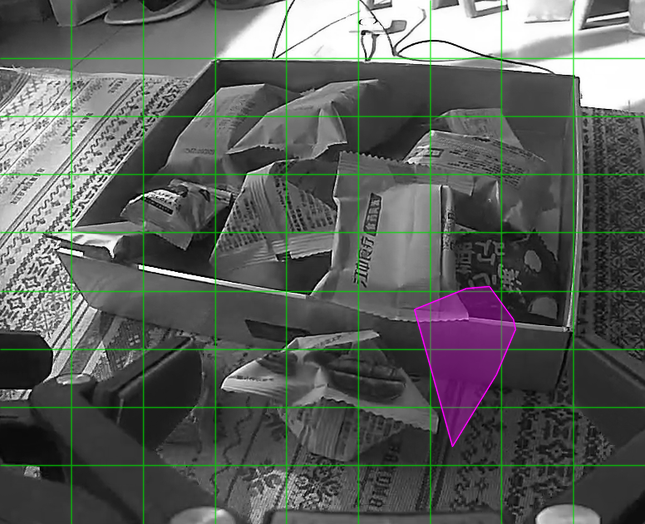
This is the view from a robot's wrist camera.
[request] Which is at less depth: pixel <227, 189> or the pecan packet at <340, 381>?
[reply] the pecan packet at <340, 381>
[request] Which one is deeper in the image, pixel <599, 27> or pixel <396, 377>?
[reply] pixel <599, 27>
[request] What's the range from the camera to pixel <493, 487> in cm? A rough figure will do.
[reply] 23 cm
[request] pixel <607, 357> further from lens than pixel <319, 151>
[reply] no
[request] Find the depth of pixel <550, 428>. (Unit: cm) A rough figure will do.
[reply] 24 cm
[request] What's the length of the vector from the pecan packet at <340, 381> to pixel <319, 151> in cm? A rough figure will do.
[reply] 13 cm
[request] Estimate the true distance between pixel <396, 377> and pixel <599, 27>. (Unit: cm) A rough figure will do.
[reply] 114 cm
